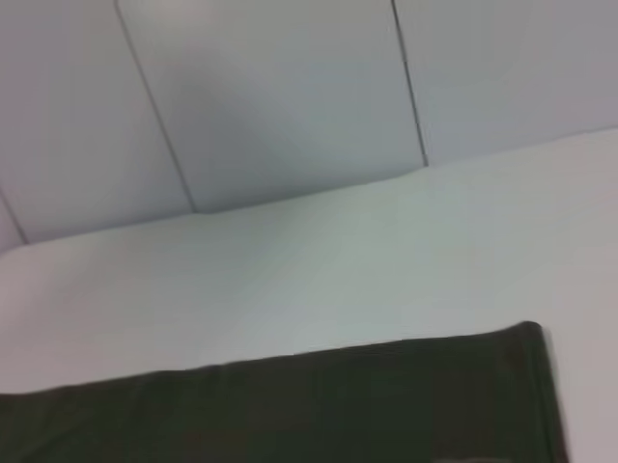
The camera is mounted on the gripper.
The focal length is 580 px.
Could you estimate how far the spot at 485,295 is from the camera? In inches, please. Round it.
20 in
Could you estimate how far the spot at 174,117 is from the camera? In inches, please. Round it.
36 in
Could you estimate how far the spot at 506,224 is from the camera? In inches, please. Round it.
24 in
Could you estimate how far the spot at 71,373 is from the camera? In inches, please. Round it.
23 in
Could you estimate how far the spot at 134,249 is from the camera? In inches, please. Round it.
35 in
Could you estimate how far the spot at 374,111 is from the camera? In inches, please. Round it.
33 in
